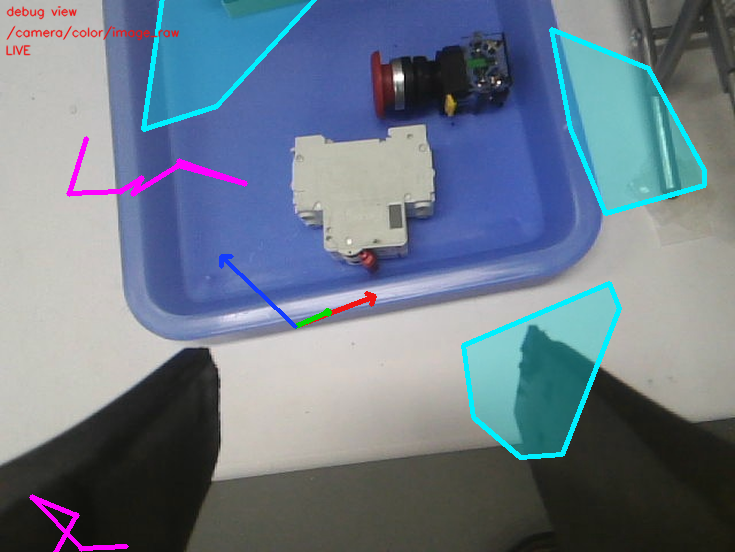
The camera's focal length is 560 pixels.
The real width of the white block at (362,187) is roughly 3.0 inches.
